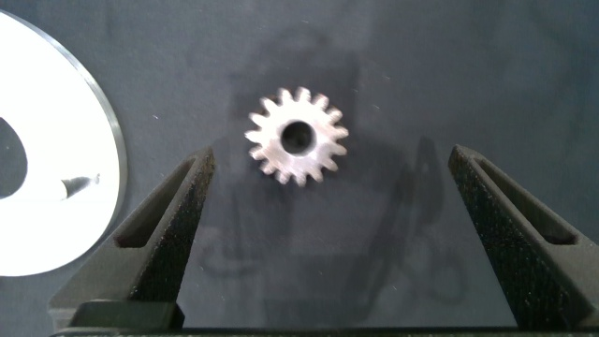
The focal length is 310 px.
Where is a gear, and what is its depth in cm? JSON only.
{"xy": [304, 153], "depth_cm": 13.7}
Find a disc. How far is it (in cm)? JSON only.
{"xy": [59, 211], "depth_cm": 15.6}
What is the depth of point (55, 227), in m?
0.158
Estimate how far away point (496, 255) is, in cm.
9.3
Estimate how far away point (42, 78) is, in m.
0.139
